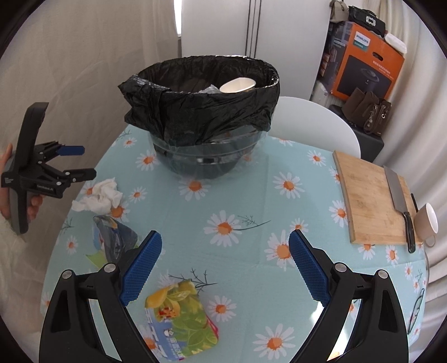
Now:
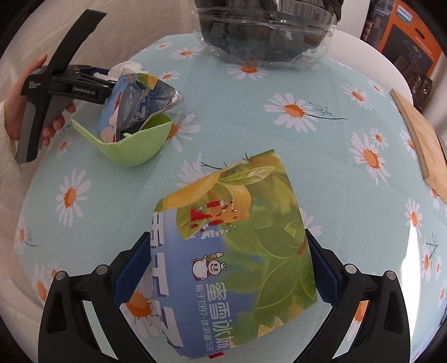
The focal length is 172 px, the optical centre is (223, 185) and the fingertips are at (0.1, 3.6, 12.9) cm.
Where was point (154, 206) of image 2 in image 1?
[144, 303]
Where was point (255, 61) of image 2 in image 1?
[198, 180]
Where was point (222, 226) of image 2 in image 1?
[171, 318]
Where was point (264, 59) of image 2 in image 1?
[205, 178]
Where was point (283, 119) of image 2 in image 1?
[215, 238]
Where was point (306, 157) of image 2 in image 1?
[228, 265]
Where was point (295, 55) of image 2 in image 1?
[230, 168]
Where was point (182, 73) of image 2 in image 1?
[147, 192]
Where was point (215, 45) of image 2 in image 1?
[168, 168]
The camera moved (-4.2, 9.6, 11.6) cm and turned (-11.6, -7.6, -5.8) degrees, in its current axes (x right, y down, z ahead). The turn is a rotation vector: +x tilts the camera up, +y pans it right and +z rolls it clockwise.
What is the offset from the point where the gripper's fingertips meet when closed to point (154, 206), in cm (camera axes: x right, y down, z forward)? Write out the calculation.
Same point in image 1: (144, 303)
Lens distortion: too large to triangulate
Depth by eye ≈ 12.4 cm
Right of the camera ≈ -5.2 cm
Down from the camera ≈ 1.6 cm
From the fingertips = (right, down, depth) − fingertips = (-5.2, 1.6, 12.4) − (0.1, 3.6, 12.9) = (-5.3, -2.0, -0.5) cm
Is that point where the fingertips would close? no
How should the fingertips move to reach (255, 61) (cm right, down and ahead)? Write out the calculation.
Same point in image 1: (198, 180)
Lens distortion: too large to triangulate
Depth by eye ≈ 18.7 cm
Right of the camera ≈ 4.5 cm
Down from the camera ≈ -16.9 cm
From the fingertips = (right, down, depth) − fingertips = (4.5, -16.9, 18.7) − (0.1, 3.6, 12.9) = (4.4, -20.5, 5.8) cm
Is that point where the fingertips would close? no
